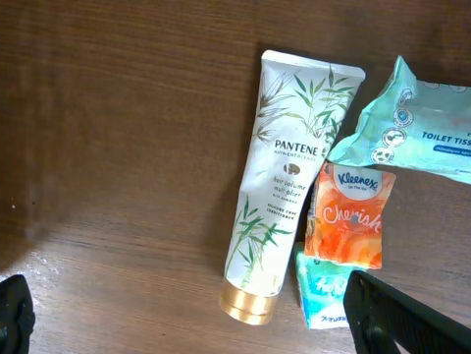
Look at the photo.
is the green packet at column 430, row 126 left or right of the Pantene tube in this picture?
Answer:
right
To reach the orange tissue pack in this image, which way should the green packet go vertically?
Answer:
down
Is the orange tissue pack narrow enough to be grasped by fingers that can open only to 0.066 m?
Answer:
Yes
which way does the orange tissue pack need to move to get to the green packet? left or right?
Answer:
right
